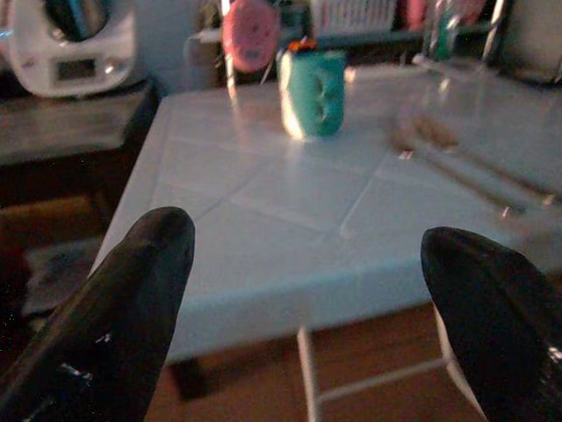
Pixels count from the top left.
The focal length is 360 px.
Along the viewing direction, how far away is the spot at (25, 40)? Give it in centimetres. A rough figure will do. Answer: The camera is 83 cm from the spot at (25, 40).
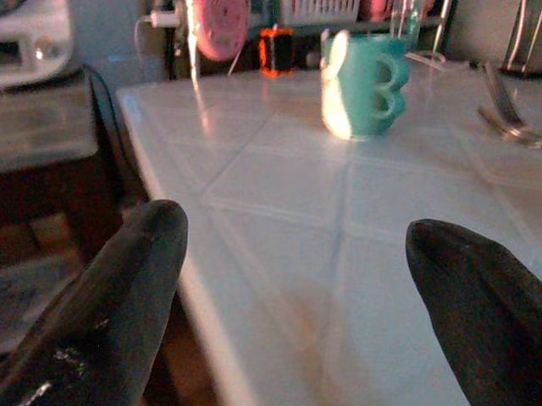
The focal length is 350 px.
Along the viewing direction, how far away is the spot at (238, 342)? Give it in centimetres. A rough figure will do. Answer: The camera is 14 cm from the spot at (238, 342).
